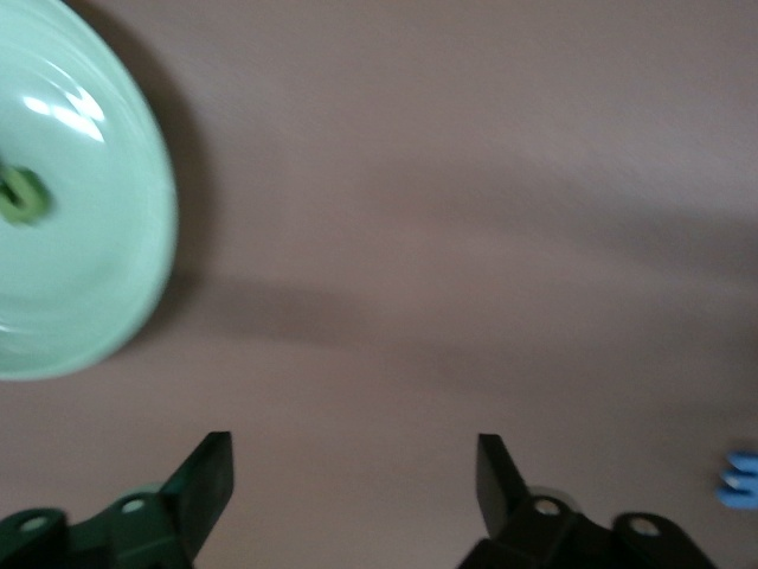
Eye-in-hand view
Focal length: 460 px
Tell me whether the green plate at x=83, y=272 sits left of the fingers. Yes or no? yes
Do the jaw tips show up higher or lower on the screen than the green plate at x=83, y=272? lower
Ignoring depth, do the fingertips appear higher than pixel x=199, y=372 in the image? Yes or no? no
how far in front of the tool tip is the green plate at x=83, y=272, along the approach 86 millimetres
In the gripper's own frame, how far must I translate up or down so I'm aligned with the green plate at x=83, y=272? 64 millimetres up
